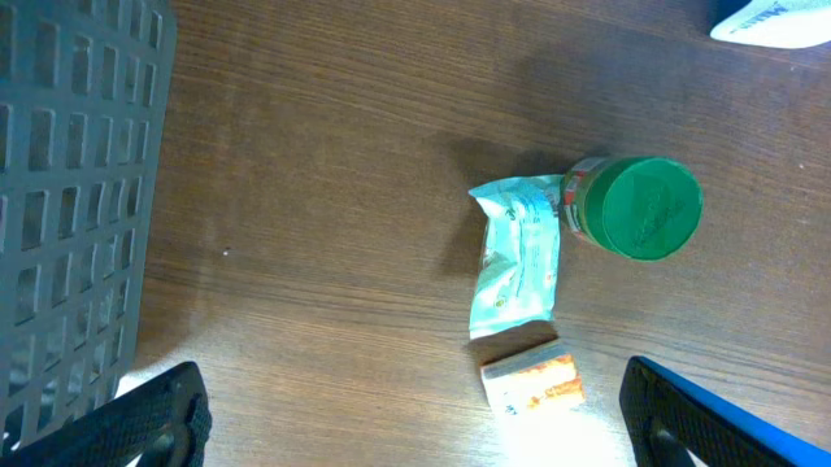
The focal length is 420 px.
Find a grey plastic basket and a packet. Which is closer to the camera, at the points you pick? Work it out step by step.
Grey plastic basket: pixel (85, 47), depth: about 21.3 cm
Packet: pixel (517, 200), depth: about 29.7 cm
Comparison: 21.3 < 29.7
Answer: grey plastic basket
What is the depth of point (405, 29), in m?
0.319
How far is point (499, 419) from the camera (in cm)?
36.2
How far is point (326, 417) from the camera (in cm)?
37.1
